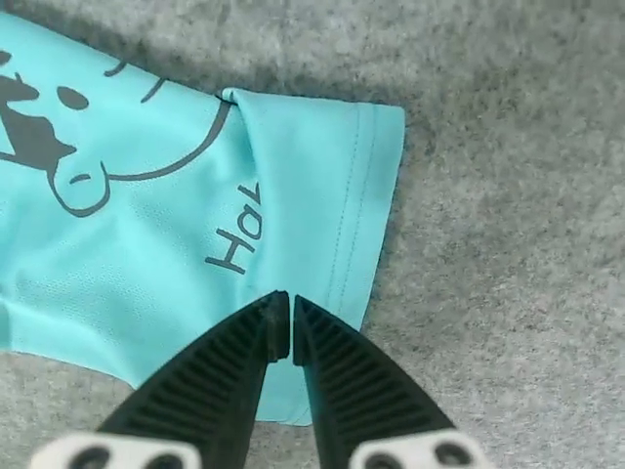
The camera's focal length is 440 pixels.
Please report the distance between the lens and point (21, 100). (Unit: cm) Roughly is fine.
16 cm
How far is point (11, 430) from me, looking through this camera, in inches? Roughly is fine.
9 in
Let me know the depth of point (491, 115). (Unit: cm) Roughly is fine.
17 cm
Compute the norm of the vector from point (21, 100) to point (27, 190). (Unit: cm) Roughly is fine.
3 cm
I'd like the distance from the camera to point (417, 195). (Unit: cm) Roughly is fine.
19 cm
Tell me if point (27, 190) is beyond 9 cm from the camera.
yes
